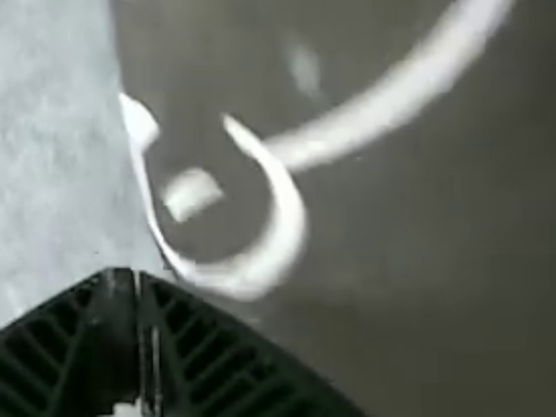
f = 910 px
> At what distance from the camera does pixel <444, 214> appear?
It's 14.9 cm away.
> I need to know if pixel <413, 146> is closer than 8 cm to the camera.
no
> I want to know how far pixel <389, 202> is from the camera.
Roughly 14.7 cm from the viewpoint.
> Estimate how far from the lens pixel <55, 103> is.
About 14.7 cm.
